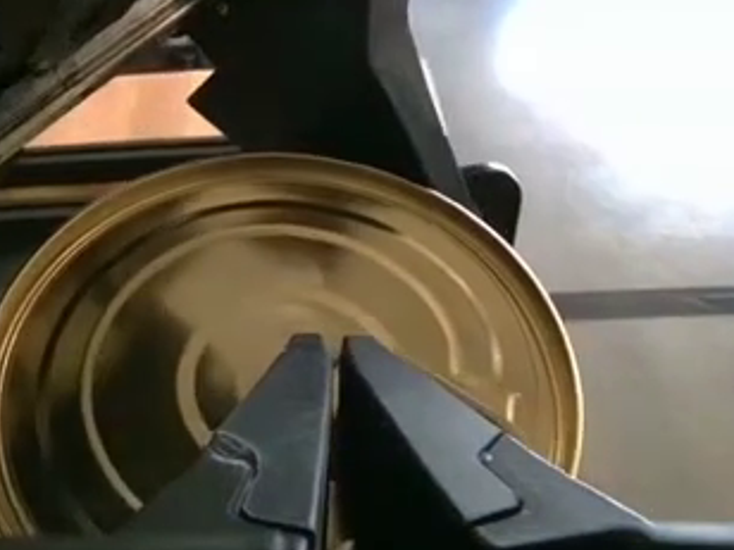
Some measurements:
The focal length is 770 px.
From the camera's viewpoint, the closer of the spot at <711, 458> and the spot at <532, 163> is the spot at <711, 458>.
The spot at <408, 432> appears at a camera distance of 7.7 centimeters.
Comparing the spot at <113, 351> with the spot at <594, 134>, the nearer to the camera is the spot at <113, 351>.
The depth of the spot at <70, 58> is 10.4 centimeters.
